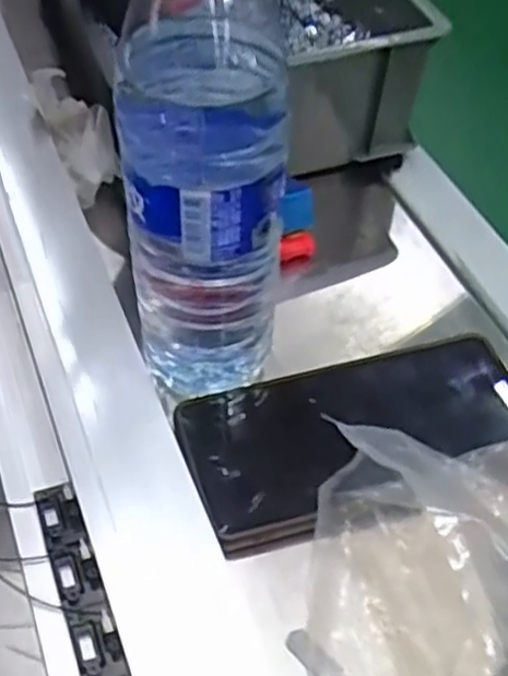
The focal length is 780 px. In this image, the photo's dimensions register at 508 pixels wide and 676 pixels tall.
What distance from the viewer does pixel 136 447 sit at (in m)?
0.788

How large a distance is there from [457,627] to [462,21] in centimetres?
51.9

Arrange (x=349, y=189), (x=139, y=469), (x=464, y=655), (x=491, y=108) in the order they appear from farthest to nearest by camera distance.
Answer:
(x=139, y=469) → (x=491, y=108) → (x=349, y=189) → (x=464, y=655)

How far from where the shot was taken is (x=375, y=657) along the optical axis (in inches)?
12.01

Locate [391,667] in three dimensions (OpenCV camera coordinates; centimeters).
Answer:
(5.5, 13.2, 30.3)

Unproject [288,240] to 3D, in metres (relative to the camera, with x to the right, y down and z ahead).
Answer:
(0.020, -0.055, 0.452)

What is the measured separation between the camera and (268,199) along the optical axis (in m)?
0.308

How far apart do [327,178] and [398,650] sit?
315 millimetres

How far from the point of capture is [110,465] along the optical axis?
2.627 feet

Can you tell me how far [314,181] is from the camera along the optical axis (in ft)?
1.717

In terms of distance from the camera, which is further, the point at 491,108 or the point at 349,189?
the point at 491,108

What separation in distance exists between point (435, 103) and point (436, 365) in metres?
0.373

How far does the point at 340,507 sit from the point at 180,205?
0.146 m

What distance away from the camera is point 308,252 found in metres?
0.474

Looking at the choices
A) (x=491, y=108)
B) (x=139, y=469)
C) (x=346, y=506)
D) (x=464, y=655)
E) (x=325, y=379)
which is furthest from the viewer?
(x=139, y=469)

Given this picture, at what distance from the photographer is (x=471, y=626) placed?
30.9 cm

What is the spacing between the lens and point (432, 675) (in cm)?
30.1

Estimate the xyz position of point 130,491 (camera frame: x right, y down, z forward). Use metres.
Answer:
(-0.130, 0.163, 0.807)

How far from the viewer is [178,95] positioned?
303 millimetres

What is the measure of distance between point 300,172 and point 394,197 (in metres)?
0.071

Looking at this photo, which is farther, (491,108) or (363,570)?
(491,108)

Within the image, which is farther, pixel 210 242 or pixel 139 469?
pixel 139 469

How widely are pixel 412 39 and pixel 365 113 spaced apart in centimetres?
4.9
